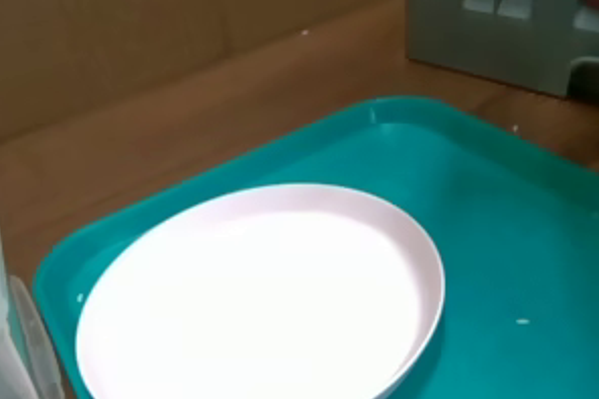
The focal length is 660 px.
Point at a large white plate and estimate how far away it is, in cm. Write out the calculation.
Pixel: (264, 308)
Endpoints: (83, 379), (440, 260)
Span in pixels = √((440 - 83)² + (379 - 260)²) = 376 px
Real span ≈ 18.4 cm
Distance from the camera = focal length · real span / span in pixels = 660 · 18.4 / 376 = 32.3 cm
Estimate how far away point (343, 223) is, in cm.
38.6
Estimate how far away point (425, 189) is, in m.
0.418
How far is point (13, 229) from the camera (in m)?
0.460
